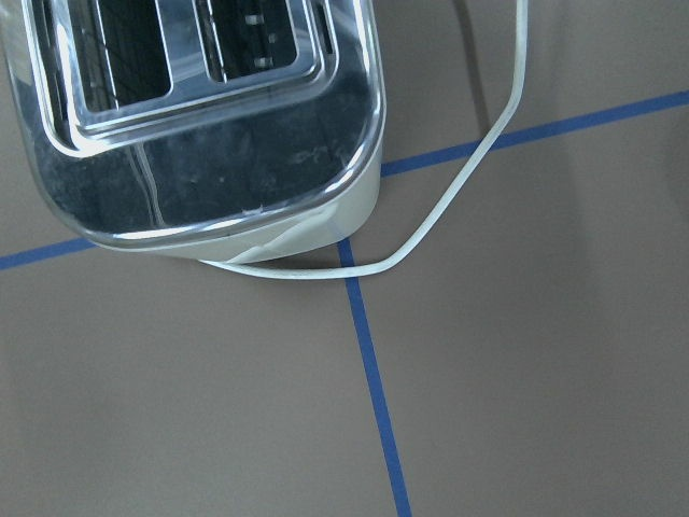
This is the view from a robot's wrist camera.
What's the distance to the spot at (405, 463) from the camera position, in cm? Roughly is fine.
37cm
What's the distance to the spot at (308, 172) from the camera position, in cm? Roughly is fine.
20cm
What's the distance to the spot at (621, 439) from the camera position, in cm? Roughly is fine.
36cm
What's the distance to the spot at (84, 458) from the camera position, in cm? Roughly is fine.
39cm
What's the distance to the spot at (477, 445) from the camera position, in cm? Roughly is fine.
37cm
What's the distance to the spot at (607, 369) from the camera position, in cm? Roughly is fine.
37cm
